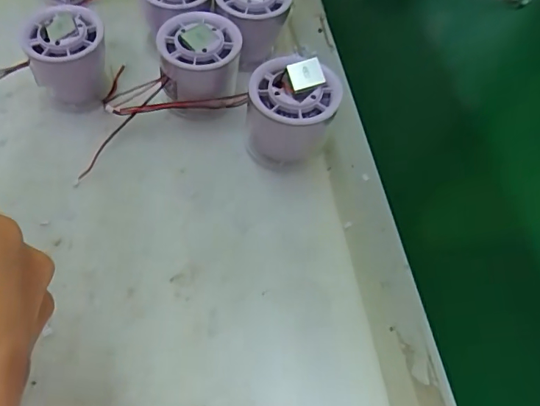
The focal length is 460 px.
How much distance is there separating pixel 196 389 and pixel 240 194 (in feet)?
0.418

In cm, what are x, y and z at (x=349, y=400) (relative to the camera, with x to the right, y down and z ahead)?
(4.1, 10.6, 25.8)

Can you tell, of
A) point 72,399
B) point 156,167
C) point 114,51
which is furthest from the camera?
point 114,51

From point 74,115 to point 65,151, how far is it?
35 millimetres

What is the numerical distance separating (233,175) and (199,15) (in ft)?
0.391

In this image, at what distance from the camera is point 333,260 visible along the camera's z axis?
0.990 ft

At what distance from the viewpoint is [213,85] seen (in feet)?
1.069

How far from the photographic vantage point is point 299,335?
0.272 m

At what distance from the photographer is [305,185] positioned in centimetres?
32.5

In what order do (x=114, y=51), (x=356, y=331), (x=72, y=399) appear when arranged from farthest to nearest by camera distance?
(x=114, y=51)
(x=356, y=331)
(x=72, y=399)

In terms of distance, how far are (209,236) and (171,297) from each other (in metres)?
0.046

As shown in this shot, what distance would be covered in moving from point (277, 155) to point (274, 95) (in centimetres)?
4.7

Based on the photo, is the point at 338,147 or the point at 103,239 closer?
the point at 103,239

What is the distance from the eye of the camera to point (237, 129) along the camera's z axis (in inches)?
13.37

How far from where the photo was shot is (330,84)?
303mm

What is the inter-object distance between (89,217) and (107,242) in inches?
0.90

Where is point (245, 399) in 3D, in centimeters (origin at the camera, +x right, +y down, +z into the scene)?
(-1.4, 10.4, 24.7)

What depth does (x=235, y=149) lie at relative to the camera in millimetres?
329

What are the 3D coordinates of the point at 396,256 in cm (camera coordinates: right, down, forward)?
(8.0, 3.5, 32.1)

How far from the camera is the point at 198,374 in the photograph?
0.821ft

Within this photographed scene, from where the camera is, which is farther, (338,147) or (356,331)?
(338,147)

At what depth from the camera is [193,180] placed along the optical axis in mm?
316

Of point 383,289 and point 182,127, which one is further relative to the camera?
point 182,127
